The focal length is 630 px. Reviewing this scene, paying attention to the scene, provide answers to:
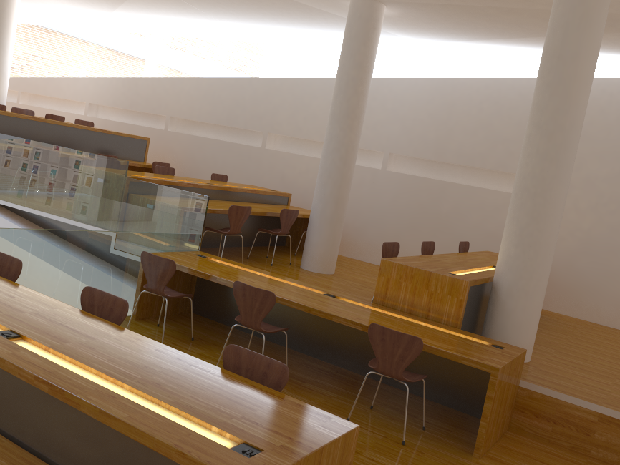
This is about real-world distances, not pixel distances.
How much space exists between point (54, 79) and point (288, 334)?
9.87 m

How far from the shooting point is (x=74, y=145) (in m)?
9.42

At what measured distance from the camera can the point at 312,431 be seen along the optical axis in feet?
8.24

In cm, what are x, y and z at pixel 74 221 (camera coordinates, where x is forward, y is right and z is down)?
(700, -258, -12)

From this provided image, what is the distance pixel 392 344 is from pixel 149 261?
216 centimetres

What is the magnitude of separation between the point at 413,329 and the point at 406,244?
14.9 feet

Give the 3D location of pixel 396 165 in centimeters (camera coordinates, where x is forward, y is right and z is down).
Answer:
(936, 129, -99)

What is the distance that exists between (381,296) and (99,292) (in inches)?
94.0

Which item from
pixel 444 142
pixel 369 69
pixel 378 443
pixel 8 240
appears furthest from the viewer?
pixel 444 142

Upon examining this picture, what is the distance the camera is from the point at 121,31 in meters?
12.3

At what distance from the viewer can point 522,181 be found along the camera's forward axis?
201 inches

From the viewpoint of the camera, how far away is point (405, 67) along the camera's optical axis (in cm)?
919

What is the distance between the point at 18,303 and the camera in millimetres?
3462

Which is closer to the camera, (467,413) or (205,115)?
(467,413)

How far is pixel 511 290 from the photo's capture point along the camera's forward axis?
16.8 ft

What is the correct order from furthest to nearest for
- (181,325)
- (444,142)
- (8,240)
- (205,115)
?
(205,115) → (444,142) → (181,325) → (8,240)

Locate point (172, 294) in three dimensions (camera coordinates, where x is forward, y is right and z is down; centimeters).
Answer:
(527, -114, 51)

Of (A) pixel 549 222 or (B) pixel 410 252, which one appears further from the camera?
(B) pixel 410 252

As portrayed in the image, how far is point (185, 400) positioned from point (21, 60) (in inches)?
527

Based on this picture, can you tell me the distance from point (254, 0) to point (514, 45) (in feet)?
11.6

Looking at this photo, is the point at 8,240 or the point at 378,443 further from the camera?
the point at 8,240

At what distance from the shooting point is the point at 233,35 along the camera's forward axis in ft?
35.5

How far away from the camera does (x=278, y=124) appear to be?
33.5ft
